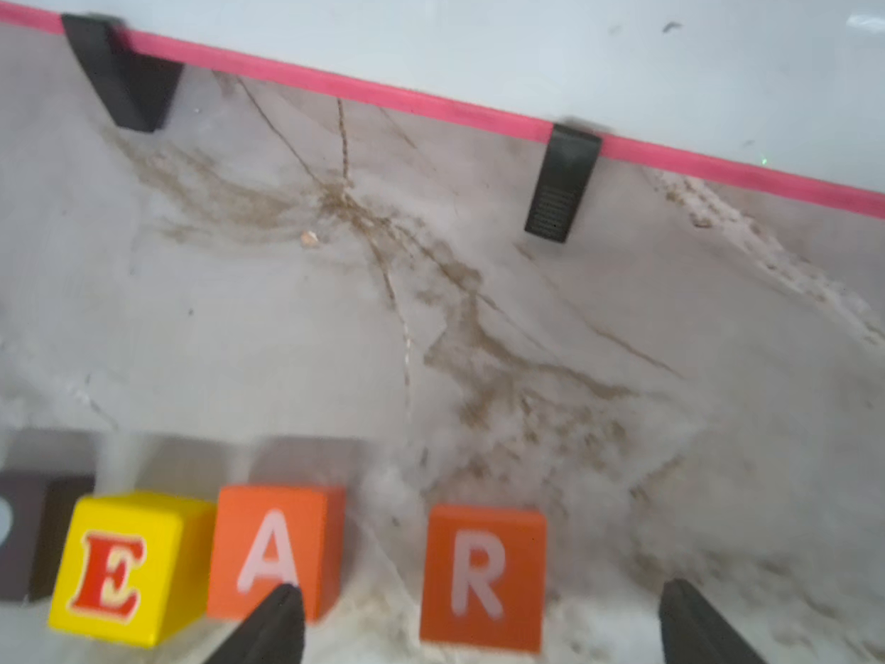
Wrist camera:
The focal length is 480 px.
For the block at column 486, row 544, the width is 1 inch.
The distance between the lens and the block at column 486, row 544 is 5 inches.
